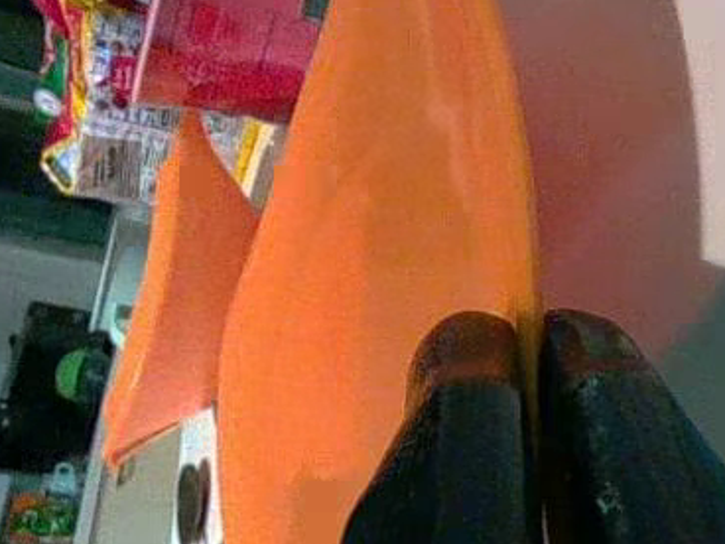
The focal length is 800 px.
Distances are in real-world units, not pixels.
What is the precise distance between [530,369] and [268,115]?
0.38m

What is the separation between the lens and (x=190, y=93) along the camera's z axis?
42.8 cm

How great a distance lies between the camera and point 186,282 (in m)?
0.35

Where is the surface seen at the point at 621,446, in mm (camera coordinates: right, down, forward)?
(22, 15, 66)

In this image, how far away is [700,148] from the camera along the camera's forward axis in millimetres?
108

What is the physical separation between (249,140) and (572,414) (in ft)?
1.72

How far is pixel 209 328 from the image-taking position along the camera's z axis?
368mm

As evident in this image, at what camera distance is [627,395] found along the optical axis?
0.07 m

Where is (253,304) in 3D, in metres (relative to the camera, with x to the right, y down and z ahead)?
(-0.040, 0.012, 0.306)

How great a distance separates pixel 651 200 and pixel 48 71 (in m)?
0.64

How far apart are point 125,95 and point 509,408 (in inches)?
21.08

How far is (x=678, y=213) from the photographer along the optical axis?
0.11 m

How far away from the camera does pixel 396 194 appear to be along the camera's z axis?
19.1 centimetres

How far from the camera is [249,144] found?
0.58 meters

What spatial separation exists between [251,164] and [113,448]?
0.838ft

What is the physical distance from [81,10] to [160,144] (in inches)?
3.87

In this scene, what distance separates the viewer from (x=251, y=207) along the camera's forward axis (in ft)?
1.33

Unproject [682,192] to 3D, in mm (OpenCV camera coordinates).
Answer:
(47, -12, 111)
